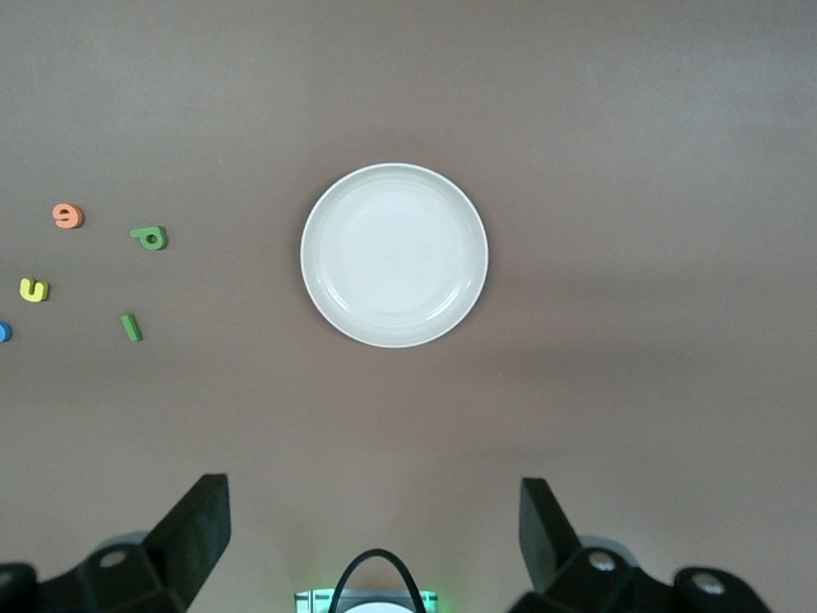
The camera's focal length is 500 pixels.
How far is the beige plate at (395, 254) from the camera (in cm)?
53.2
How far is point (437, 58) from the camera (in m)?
0.495
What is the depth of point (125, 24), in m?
0.476
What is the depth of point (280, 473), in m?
0.621
